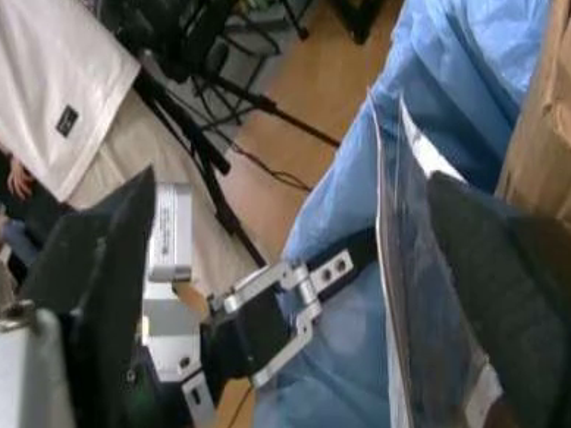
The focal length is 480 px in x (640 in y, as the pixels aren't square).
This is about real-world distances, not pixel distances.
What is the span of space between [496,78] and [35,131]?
102.1 cm

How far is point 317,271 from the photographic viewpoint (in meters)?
0.237

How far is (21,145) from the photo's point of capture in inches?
38.60

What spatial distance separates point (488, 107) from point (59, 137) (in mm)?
1002

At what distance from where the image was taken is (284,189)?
6.671 ft

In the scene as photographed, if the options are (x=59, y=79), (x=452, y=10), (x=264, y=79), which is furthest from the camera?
(x=264, y=79)

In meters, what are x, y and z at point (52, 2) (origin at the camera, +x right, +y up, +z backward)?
(-0.501, 0.341, -0.964)

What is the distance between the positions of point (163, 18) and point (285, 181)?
2.035m

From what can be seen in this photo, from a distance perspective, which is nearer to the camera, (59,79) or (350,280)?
(350,280)

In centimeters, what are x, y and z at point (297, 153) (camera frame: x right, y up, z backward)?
(4.6, 19.9, -207.4)

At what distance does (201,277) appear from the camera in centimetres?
121.5

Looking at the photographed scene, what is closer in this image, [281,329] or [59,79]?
[281,329]

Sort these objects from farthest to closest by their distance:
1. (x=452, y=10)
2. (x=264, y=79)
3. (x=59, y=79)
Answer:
(x=264, y=79) > (x=59, y=79) > (x=452, y=10)

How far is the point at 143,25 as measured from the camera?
360.3 cm

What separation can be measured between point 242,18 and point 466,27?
9.792 feet

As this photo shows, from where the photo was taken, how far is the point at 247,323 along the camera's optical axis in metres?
0.230

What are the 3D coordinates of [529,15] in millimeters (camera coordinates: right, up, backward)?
(92, 57, -186)

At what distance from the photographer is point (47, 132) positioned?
1.006 m

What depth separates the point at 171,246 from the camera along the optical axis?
0.240 meters

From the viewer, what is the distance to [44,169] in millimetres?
1010

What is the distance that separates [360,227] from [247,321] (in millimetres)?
66

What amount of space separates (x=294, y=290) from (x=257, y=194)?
1.949 m

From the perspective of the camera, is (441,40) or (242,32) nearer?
(441,40)
